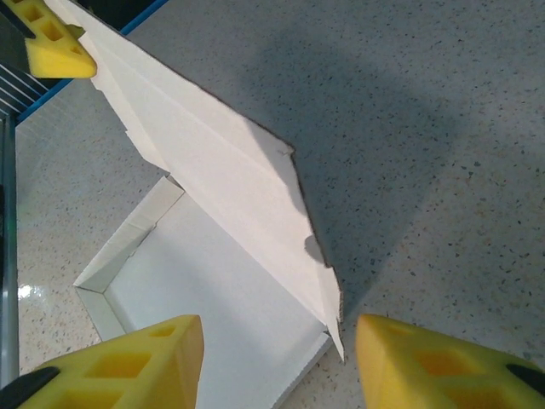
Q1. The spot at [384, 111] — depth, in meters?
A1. 0.299

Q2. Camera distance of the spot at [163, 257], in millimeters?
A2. 307

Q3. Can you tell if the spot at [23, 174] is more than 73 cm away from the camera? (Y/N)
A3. N

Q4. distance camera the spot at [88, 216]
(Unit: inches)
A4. 15.9

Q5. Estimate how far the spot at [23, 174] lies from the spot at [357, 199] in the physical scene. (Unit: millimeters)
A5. 531

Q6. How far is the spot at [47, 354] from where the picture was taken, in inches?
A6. 12.9

